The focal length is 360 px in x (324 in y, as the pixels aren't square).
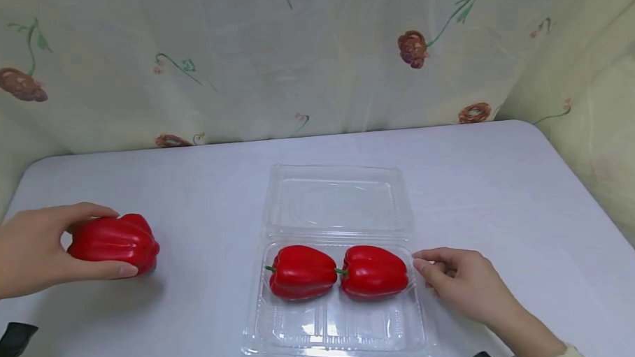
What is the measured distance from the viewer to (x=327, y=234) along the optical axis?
55.2 cm

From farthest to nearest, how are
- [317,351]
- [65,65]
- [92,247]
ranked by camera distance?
1. [65,65]
2. [317,351]
3. [92,247]

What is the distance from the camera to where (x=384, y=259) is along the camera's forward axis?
19.00 inches

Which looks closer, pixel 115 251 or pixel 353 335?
pixel 115 251

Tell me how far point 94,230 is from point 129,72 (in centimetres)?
28.4

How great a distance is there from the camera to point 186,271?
519 mm

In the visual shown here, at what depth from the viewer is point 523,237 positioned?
21.72 inches

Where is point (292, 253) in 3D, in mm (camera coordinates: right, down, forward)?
(-34, 112, 472)

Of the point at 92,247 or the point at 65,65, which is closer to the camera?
the point at 92,247

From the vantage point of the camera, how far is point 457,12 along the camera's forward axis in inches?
20.44

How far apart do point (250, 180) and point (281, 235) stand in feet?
0.47

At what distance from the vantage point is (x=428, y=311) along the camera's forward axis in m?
0.49

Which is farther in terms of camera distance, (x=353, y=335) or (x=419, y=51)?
(x=419, y=51)

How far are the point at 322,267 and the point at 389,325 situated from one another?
12.4 centimetres

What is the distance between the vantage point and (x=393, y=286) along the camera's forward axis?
47.2 centimetres

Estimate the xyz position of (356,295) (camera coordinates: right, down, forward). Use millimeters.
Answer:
(53, 176, 475)

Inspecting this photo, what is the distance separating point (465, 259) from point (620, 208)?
0.39m

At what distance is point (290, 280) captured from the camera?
46.1 centimetres

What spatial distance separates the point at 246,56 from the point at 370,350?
19.45 inches

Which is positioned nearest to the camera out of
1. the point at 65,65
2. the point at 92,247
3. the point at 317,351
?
the point at 92,247

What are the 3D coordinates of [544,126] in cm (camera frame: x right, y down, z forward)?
(46.8, -11.7, 75.9)

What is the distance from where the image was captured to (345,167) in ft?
2.15

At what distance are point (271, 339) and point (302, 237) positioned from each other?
0.17 meters
